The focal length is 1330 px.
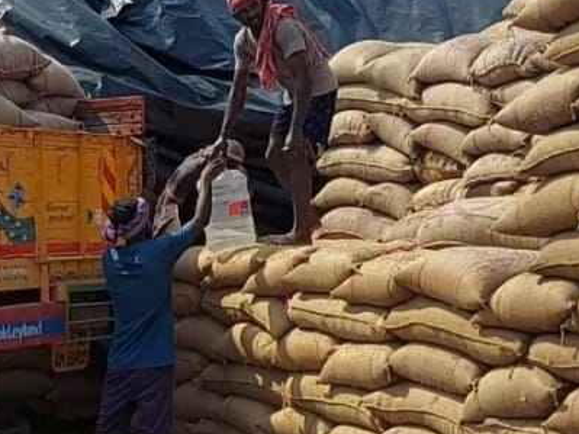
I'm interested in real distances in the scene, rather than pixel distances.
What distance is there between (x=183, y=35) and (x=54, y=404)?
336 centimetres

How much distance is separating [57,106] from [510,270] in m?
3.05

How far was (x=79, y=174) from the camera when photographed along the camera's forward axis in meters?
6.37

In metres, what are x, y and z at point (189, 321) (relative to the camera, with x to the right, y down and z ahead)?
(-0.47, 0.49, 6.28)

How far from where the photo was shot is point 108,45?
8.97 meters

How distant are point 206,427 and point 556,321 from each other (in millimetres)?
2228

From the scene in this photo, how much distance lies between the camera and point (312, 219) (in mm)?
6653

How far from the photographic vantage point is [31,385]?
6302 millimetres

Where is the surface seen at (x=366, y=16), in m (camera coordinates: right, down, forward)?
(0.63, -1.66, 11.04)

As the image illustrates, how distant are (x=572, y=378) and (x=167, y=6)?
5.73 metres

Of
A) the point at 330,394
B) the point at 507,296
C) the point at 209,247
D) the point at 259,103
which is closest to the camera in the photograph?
the point at 507,296

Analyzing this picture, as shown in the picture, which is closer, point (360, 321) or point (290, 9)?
point (360, 321)

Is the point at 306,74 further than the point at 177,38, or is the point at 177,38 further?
the point at 177,38

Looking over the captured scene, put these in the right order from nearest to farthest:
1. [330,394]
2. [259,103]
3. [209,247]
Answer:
[330,394] < [209,247] < [259,103]

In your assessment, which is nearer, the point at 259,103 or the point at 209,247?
the point at 209,247

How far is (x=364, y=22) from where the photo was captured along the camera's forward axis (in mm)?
10954

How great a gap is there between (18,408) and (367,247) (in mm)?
2543

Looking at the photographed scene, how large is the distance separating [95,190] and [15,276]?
2.27 feet

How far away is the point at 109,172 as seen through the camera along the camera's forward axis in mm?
6552

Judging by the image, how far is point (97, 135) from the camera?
6460 mm

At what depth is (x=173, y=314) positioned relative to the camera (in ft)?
20.6

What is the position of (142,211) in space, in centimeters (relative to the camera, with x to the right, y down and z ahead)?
(-64, -3, 580)

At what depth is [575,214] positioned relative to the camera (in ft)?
14.8
